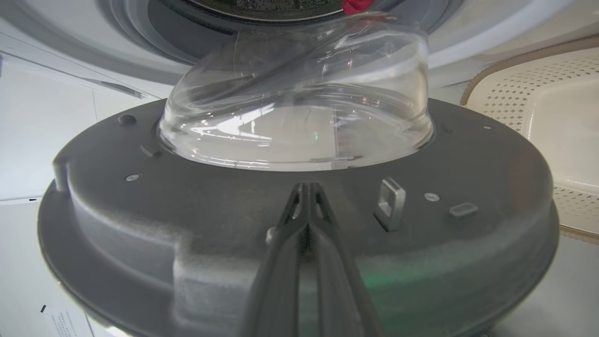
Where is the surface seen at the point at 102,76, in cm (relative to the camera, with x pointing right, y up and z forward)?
(-28.6, 16.0, 32.2)

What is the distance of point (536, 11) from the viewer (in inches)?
7.04

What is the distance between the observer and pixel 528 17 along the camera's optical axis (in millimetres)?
189

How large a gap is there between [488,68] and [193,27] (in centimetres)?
40.3

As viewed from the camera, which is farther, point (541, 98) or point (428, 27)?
point (541, 98)

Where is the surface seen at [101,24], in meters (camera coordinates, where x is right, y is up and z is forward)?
(-0.202, 0.165, 0.223)

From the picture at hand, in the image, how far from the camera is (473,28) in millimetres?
228

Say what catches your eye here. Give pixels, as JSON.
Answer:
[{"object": "metal latch hook", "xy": [390, 203]}, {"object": "clear glass bowl", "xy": [299, 108]}]

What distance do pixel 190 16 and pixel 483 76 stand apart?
0.41 meters

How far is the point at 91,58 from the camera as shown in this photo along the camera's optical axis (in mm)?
287

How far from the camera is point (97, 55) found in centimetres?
28.5

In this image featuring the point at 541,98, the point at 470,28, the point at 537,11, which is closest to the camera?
the point at 537,11

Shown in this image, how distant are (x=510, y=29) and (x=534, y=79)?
0.13 metres

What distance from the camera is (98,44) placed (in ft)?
0.86

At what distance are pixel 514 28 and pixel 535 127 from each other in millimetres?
203

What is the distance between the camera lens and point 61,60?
269 mm

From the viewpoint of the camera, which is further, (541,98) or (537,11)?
(541,98)

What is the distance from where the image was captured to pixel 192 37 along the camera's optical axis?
10.90 inches
